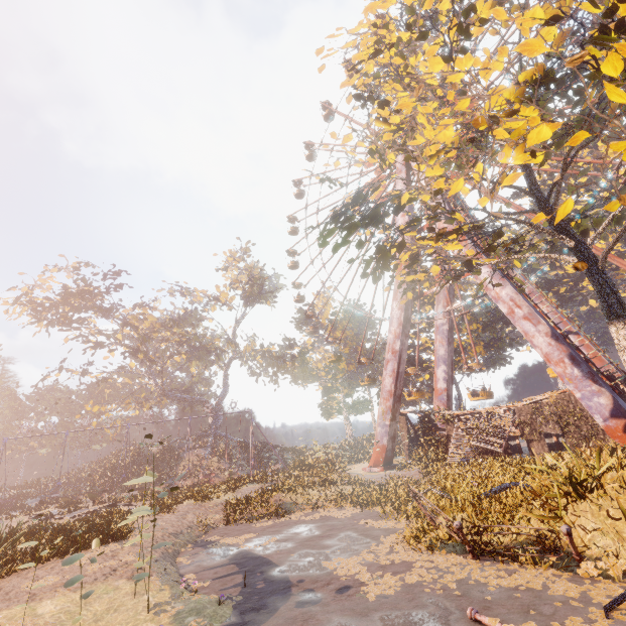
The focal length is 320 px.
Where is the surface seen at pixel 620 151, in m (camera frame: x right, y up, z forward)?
(6.92, 3.63, 7.35)

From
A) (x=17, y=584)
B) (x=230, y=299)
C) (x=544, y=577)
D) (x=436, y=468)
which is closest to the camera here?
(x=544, y=577)

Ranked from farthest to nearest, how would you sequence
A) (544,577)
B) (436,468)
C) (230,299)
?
(230,299) → (436,468) → (544,577)

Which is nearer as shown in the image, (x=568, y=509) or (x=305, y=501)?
(x=568, y=509)

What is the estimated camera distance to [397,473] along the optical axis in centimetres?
1941

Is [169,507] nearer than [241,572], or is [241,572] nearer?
[241,572]

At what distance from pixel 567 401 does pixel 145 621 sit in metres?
21.3

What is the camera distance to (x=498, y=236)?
10.4m

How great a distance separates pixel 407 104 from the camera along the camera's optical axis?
25.1 feet

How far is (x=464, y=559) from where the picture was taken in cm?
744

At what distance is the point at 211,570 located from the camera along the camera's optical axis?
28.4ft

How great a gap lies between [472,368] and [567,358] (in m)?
8.88

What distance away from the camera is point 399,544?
888 cm

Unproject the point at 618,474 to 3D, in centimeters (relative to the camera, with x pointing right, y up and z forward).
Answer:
(666, -353, 711)

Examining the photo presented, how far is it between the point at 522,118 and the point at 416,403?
4536cm

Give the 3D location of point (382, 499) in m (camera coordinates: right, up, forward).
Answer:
(3.08, -8.29, 14.35)

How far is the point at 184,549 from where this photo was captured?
35.4 feet

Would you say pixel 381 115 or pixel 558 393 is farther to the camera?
pixel 558 393

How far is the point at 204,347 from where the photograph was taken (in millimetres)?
47028

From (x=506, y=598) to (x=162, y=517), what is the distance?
545 inches

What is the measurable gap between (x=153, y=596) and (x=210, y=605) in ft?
4.86

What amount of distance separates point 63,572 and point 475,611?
9.73 meters

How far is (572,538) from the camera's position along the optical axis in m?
6.21
